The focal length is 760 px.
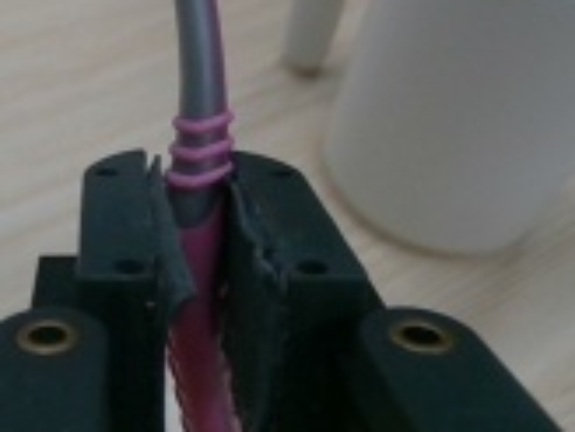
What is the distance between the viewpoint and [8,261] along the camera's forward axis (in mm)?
213

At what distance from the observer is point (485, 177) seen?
21.9cm

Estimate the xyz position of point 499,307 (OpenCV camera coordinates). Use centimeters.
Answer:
(6.0, 2.6, 24.3)

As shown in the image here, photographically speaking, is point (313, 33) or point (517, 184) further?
point (313, 33)

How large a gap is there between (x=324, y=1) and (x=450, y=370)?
0.699ft

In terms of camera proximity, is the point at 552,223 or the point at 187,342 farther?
the point at 552,223

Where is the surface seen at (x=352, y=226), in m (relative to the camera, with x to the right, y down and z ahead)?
(0.019, 0.003, 0.250)

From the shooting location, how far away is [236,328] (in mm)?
92

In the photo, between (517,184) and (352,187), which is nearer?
(517,184)

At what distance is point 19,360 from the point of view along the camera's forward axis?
0.07m

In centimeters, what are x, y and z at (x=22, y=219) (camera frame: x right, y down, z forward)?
(-8.1, 0.1, 22.4)

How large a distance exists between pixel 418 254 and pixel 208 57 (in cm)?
17.1

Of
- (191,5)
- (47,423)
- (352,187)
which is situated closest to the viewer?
(47,423)

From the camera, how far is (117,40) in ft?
0.94

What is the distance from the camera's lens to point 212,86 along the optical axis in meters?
0.09

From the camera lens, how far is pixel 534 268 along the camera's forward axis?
0.26 meters

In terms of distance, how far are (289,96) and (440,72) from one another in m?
0.09

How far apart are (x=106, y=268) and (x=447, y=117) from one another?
147 millimetres

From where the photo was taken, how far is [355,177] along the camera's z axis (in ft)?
0.80

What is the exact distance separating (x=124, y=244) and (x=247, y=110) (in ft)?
0.66

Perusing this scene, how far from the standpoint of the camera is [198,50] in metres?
0.09

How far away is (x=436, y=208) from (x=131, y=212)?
15.7 centimetres

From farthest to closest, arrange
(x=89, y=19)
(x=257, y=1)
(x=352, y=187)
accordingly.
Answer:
(x=257, y=1) → (x=89, y=19) → (x=352, y=187)
